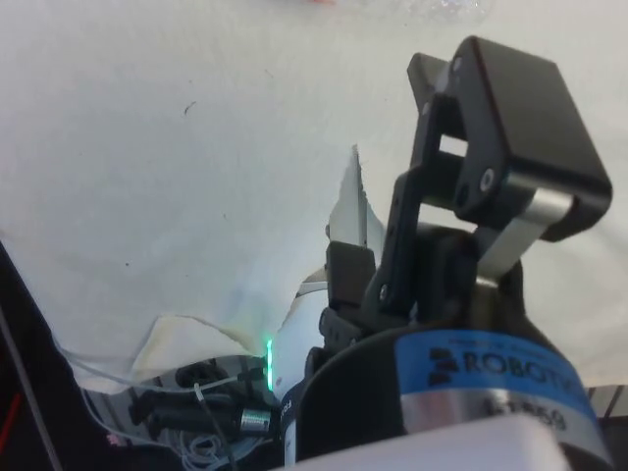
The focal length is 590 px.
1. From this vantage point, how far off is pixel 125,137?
about 55.2 centimetres
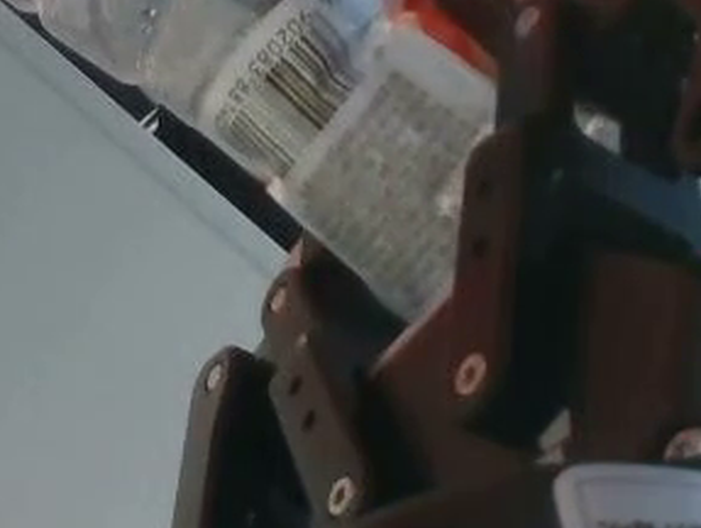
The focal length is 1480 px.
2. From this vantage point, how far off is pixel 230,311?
about 130.4 centimetres
